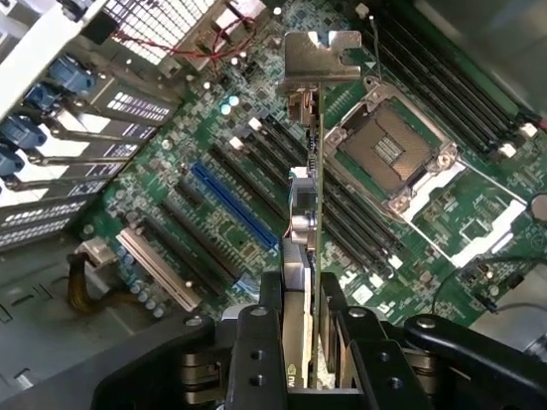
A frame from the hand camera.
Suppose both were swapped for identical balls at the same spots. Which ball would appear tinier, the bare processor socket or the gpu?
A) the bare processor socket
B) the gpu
A)
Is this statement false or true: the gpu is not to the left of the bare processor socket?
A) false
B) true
A)
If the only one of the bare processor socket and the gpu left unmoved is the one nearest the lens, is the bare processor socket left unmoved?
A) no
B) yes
A)
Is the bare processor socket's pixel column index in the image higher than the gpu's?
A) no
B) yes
B)
